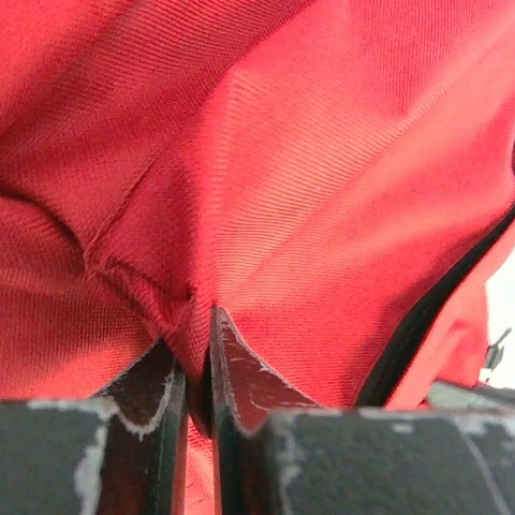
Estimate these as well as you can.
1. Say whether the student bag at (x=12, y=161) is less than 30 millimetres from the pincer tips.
No
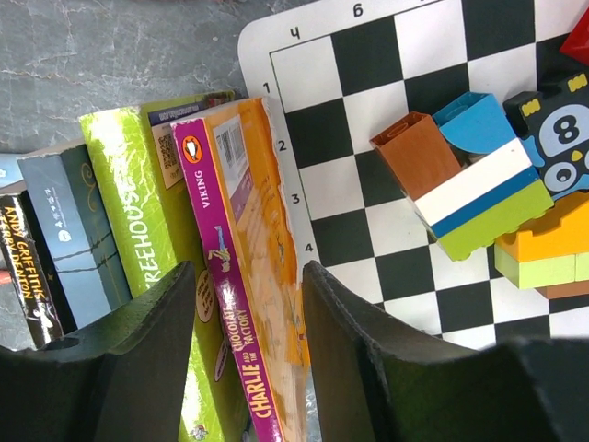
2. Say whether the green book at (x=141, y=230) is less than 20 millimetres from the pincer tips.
No
